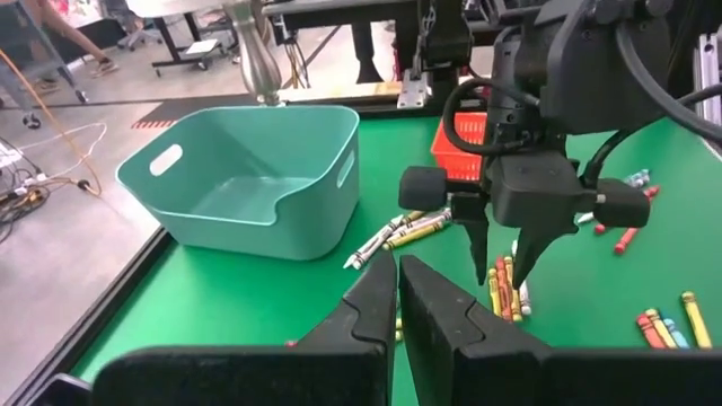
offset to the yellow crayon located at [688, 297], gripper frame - 27.8 cm to the right; 13.1 cm down; 18.0 cm forward
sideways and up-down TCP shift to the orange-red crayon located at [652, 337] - 23.0 cm to the right; 15.1 cm down
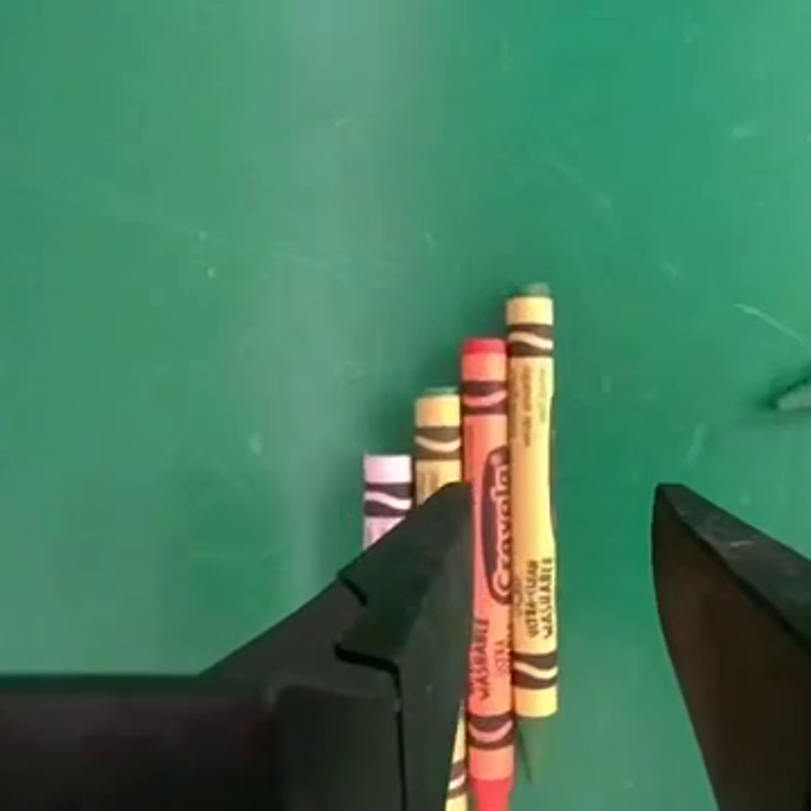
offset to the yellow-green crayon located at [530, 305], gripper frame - 0.7 cm to the left; 2.4 cm up; 3.8 cm forward
